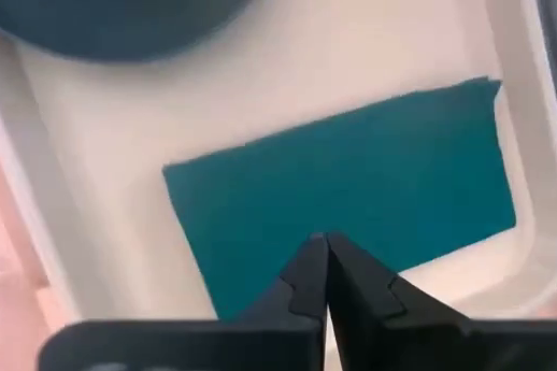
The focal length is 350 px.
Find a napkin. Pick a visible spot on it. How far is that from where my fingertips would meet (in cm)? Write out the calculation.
Where the fingertips would meet: at (329, 252), depth ≈ 10.9 cm
Napkin: at (383, 162), depth ≈ 23.8 cm
Forward = object depth − fingertip depth = 23.8 − 10.9 = 12.9 cm
Right of the fingertips ≈ 4.9 cm
Down from the fingertips ≈ -4.0 cm
Total distance = √(forward² + right² + down²) = √(12.9² + 4.9² + (-4.0)²) = 14.4 cm
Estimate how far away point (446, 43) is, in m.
0.249
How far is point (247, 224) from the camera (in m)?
0.223
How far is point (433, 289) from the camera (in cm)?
24.9
